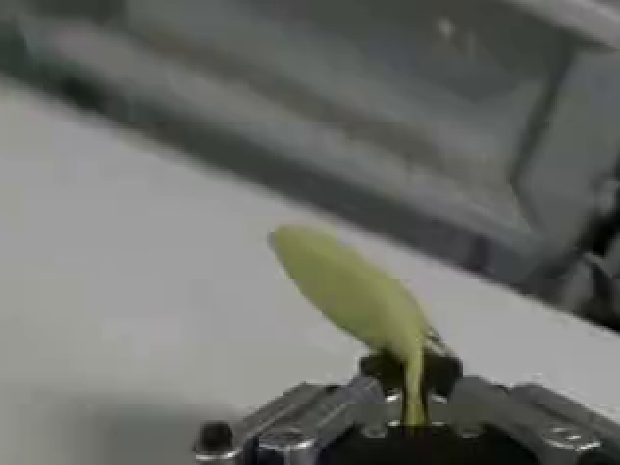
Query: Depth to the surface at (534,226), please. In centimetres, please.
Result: 109.1
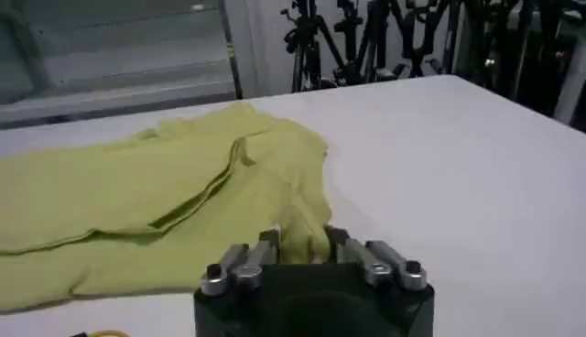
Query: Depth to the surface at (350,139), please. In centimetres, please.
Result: 32.8
